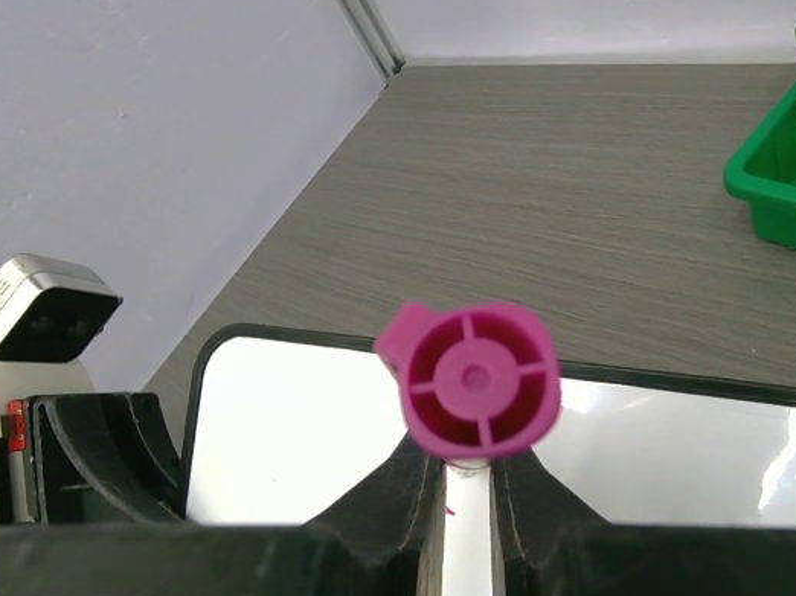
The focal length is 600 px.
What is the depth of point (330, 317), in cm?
54.7
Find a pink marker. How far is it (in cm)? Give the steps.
Location: (475, 368)
Edge pixels: (398, 381), (558, 381)
Size in pixels = 558 − 398 = 160 px
True size ≈ 1.8 cm
Distance = focal length × true size / size in pixels = 600 × 1.8 / 160 = 6.8 cm
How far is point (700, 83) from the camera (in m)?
0.508
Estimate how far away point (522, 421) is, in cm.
6.8
